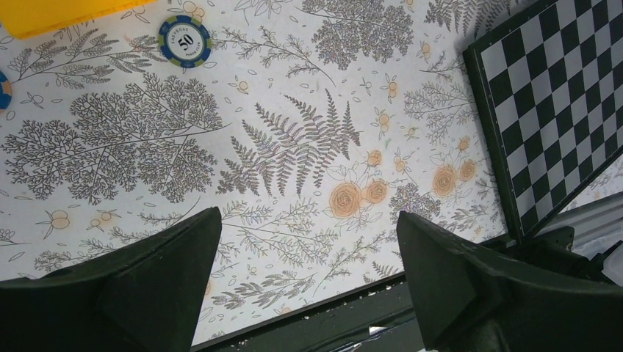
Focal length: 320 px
Tell me how far it is between the spot at pixel 76,194 and the poker chip at 185,40. (Unit: centimeters)
Answer:
Best guess: 14.8 centimeters.
Along the viewing direction, how far away is the poker chip at 185,40? (Unit: centimeters)
Answer:
Looks like 25.1 centimeters.
Which one's nearer, the spot at pixel 190,25 or the spot at pixel 456,199?
Answer:
That would be the spot at pixel 190,25.
